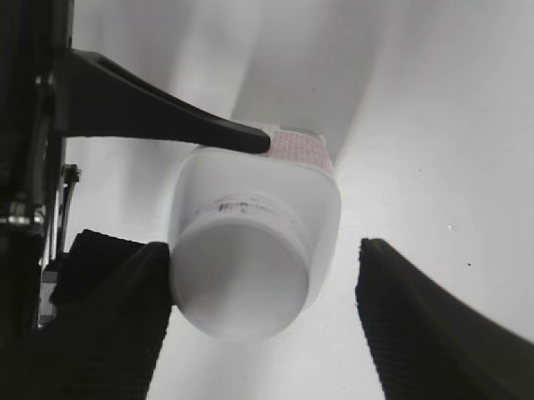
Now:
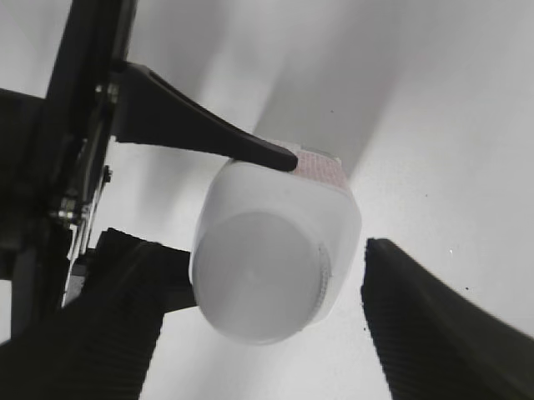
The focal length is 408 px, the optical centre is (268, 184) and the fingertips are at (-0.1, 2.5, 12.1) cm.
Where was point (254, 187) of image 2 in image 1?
[225, 173]
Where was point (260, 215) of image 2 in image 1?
[234, 204]
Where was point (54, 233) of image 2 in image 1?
[16, 241]
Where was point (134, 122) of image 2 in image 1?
[81, 114]
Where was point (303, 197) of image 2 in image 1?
[278, 180]
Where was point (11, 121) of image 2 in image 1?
out of view
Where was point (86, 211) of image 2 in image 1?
[39, 214]
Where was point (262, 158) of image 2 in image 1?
[232, 142]
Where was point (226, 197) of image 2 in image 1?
[196, 186]
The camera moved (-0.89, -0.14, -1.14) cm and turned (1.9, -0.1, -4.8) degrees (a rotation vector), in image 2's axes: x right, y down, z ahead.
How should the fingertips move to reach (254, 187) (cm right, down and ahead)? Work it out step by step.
Match in image 1: (225, 173)
Lens distortion: small
Without the rotation = (225, 173) rotated by (-1.9, 0.1, 4.8) degrees = (226, 183)
Parallax in x = 226 − 254 = -28 px
Pixels from centre = 226 − 268 = -42 px
Depth = (focal length × move right − pixels from centre × move ahead) / parallax = (408 × (-0.89) − (-42) × (-1.14)) / (-28) = (-363.12 − 47.88) / (-28) = -411 / (-28) = 14.7 cm
Right of the camera = (x − centre x) × depth / focal length = (254 − 268) × 14.7 / 408 = -0.5 cm
Down from the camera = (y − centre y) × depth / focal length = (187 − 184) × 14.7 / 408 = 0.1 cm
From the fingertips = (right, down, depth) − fingertips = (-0.5, 0.1, 14.7) − (-0.1, 2.5, 12.1) = (-0.4, -2.4, 2.6) cm
Would the fingertips close on that exact spot? no
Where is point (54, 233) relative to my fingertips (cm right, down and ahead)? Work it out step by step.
Match in image 1: (16, 241)
Lens distortion: small
Without the rotation = (16, 241) rotated by (-1.9, 0.1, 4.8) degrees = (11, 233)
Parallax in x = 11 − 54 = -43 px
Pixels from centre = 11 − 268 = -257 px
Depth = (focal length × move right − pixels from centre × move ahead) / parallax = (408 × (-0.89) − (-257) × (-1.14)) / (-43) = (-363.12 − 292.98) / (-43) = -656.1 / (-43) = 15.3 cm
Right of the camera = (x − centre x) × depth / focal length = (54 − 268) × 15.3 / 408 = -8.0 cm
Down from the camera = (y − centre y) × depth / focal length = (233 − 184) × 15.3 / 408 = 1.8 cm
From the fingertips = (right, down, depth) − fingertips = (-8.0, 1.8, 15.3) − (-0.1, 2.5, 12.1) = (-7.9, -0.7, 3.2) cm
Would the fingertips close on that exact spot? no
